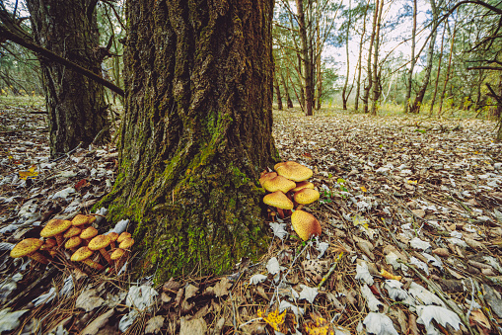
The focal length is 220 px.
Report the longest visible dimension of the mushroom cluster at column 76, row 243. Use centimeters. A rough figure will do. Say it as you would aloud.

twenty-two centimetres

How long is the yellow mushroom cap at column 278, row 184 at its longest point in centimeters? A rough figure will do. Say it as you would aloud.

eight centimetres

